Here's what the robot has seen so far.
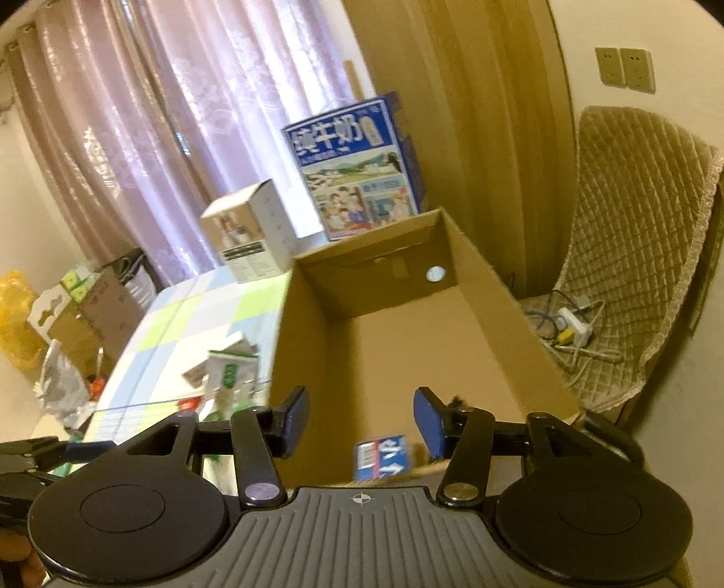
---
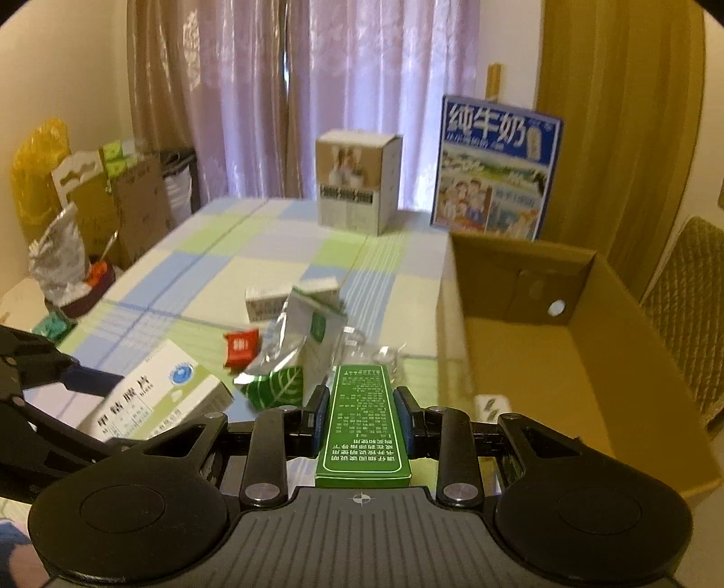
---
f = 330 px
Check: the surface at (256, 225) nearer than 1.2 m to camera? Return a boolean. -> True
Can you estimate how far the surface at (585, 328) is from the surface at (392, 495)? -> 0.44 m
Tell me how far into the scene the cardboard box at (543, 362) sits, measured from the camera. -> 0.38 m
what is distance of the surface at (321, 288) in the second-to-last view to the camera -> 0.47 m
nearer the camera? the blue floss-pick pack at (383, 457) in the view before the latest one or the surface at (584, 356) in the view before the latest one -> The blue floss-pick pack at (383, 457) in the view before the latest one
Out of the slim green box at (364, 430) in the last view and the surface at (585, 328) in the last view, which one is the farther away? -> The surface at (585, 328) in the last view
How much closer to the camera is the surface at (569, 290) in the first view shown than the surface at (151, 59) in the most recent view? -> 0.33 m
